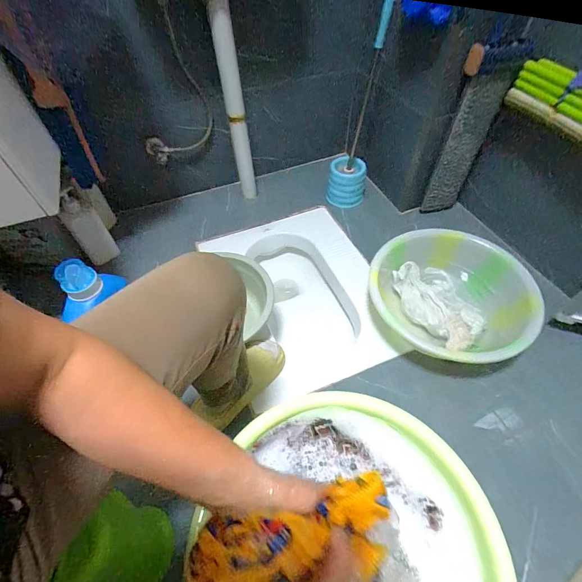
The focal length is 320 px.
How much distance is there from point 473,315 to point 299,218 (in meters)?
0.60

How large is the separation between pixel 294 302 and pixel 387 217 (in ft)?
1.42

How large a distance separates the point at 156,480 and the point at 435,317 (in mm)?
670

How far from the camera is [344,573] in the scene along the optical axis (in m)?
0.26

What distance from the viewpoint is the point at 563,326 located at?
0.76m

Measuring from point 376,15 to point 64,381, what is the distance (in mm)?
716

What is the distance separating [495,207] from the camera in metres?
1.01

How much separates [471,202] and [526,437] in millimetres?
688

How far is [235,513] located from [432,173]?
984mm

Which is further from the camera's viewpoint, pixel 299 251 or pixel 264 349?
pixel 299 251

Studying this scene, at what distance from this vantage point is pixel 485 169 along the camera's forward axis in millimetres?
935

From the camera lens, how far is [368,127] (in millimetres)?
882

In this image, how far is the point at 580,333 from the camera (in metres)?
0.76

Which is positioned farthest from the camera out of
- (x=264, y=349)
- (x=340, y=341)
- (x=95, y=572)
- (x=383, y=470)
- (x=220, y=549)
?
(x=340, y=341)

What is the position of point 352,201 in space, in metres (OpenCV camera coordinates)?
(0.204, -0.295, 1.065)

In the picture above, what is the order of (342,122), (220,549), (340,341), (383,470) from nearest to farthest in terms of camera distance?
(220,549), (383,470), (342,122), (340,341)

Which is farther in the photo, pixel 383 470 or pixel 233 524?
pixel 383 470

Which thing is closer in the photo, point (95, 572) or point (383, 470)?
point (95, 572)

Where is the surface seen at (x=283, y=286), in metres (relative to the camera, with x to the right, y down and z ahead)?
(-0.024, -0.014, 1.091)

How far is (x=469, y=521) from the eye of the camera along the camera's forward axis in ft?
1.48

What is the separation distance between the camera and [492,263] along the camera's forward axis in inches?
32.33

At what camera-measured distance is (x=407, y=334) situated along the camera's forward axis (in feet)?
2.24

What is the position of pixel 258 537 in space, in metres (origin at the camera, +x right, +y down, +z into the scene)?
(-0.027, 0.204, 0.266)
